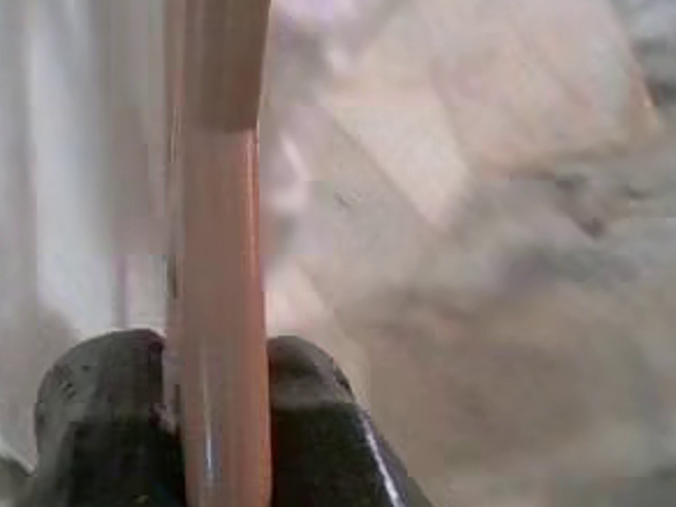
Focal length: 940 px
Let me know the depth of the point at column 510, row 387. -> The point at column 510, row 387 appears at a camera distance of 849 mm.
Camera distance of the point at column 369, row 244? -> The point at column 369, row 244 sits 872 mm from the camera.
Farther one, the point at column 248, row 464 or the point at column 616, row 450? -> For the point at column 248, row 464 versus the point at column 616, row 450, the deeper object is the point at column 616, row 450.
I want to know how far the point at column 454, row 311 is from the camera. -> The distance from the camera to the point at column 454, row 311 is 865 mm.
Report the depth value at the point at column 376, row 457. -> The distance between the camera and the point at column 376, row 457 comes out to 68 mm.
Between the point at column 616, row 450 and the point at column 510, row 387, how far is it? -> The estimated distance from the point at column 616, row 450 to the point at column 510, row 387 is 105 mm.
